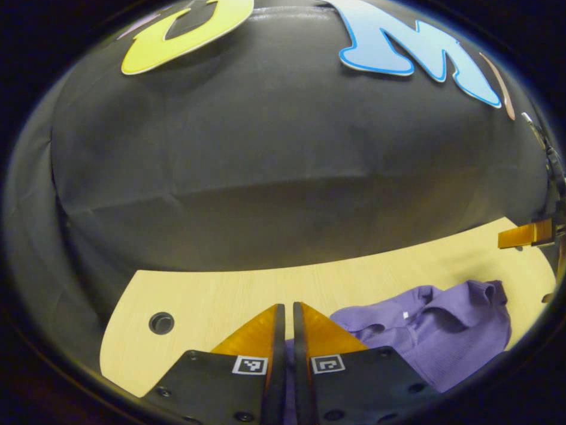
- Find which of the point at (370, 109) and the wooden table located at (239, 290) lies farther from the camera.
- I'd go with the wooden table located at (239, 290).
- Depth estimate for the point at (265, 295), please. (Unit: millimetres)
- The camera is 296 mm from the point at (265, 295).
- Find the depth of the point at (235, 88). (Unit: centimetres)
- Its depth is about 21.5 cm.
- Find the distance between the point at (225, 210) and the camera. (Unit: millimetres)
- Looks like 306 mm.
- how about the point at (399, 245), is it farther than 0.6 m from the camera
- No
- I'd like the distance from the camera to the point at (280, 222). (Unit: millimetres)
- Its depth is about 312 mm.
